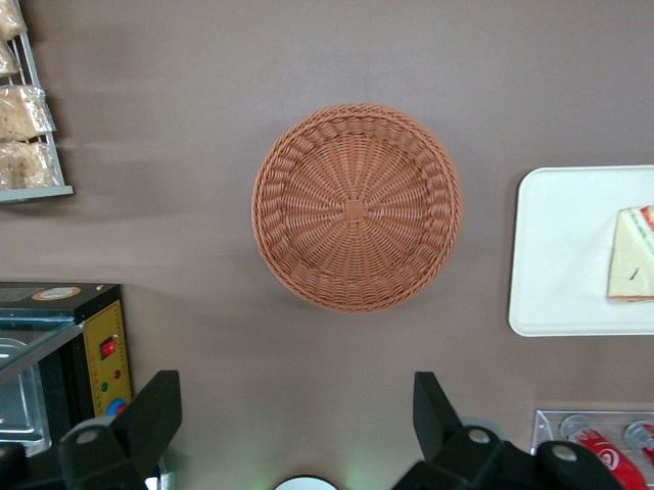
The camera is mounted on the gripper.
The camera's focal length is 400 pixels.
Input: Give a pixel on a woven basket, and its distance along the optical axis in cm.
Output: (x=358, y=207), 59.2 cm
